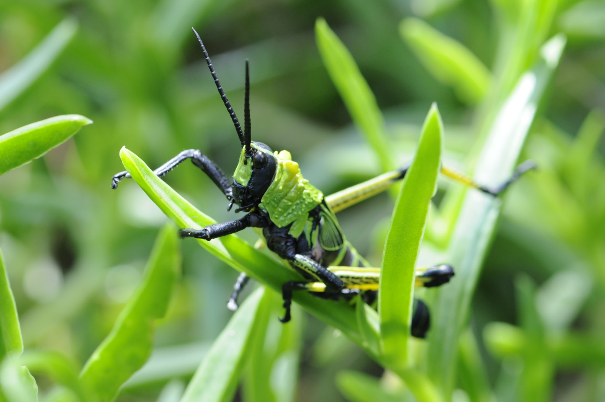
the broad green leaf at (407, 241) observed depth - 0.080 m.
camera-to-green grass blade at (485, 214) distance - 0.107 m.
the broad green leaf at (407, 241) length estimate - 0.031 m.
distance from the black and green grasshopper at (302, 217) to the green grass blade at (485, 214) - 0.030 m.
